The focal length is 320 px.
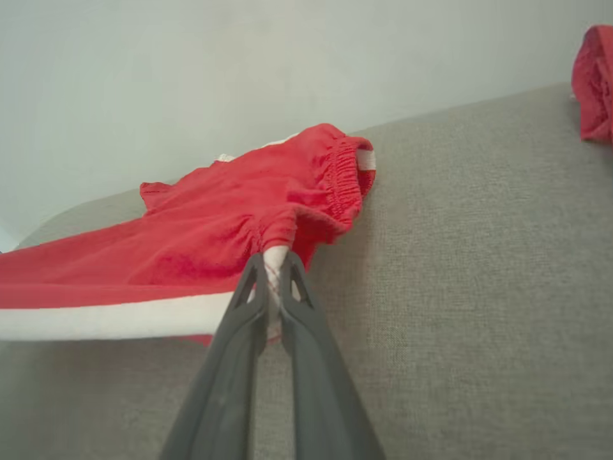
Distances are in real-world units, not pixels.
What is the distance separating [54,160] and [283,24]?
2.090 ft

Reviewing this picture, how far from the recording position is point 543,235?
0.173 meters

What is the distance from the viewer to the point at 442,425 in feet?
0.402

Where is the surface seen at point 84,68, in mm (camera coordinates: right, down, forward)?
(-404, -295, 550)

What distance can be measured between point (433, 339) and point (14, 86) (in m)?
0.880

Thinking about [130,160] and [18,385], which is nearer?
[18,385]

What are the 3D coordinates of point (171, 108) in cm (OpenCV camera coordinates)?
(-24.6, -22.2, 56.6)

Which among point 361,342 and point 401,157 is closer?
point 361,342

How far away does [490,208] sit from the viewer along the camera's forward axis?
20.0 cm

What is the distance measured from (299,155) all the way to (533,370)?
191 mm

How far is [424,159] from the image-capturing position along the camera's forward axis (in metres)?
0.268

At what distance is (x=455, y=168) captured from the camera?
244 millimetres

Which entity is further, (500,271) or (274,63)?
(274,63)

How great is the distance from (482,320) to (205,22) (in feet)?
1.744

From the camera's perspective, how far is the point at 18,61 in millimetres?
566

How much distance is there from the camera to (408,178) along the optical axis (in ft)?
0.830

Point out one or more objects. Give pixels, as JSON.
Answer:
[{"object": "garment", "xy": [208, 237]}]

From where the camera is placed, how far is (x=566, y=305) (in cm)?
14.1
